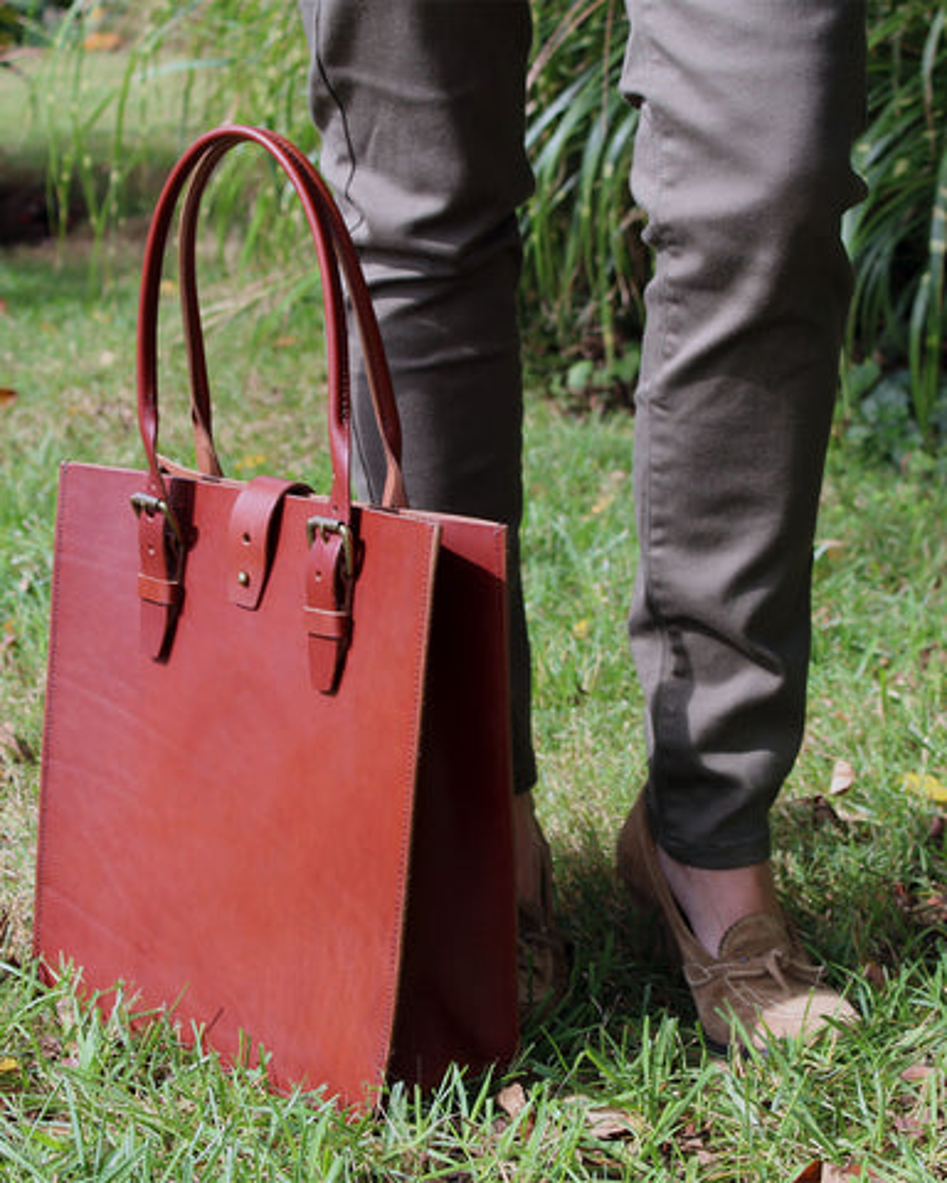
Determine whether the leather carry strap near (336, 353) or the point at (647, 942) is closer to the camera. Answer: leather carry strap near (336, 353)
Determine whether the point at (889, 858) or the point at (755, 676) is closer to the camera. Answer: point at (755, 676)
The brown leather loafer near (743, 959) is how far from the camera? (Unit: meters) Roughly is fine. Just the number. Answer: 1.3
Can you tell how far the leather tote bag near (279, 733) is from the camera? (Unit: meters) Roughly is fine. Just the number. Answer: 1.2
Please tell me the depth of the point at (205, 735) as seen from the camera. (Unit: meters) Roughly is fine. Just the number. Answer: 1.3
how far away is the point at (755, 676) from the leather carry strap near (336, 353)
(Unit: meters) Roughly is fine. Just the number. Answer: 0.3
